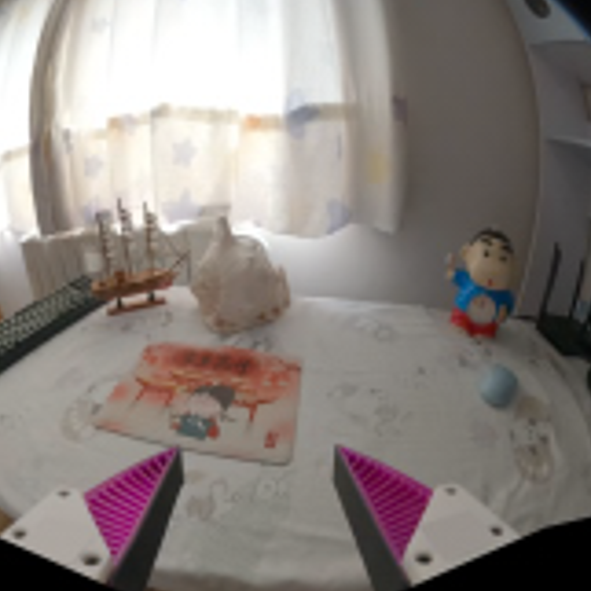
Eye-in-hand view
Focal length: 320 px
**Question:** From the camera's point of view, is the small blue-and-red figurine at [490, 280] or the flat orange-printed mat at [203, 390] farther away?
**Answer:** the small blue-and-red figurine

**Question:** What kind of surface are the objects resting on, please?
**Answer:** They are on a table covered with a white patterned cloth.

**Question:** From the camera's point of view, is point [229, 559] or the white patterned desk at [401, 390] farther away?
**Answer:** the white patterned desk at [401, 390]

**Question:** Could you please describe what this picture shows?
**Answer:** A gripper with two jaws faces a table holding a model sailing ship, a large pale shell-like object, a printed mat, a cartoon figurine and a small ball, with a curtained window behind.

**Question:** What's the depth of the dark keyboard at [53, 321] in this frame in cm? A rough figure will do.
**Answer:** 49 centimeters

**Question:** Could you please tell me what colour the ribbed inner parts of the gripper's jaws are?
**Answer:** Bright magenta

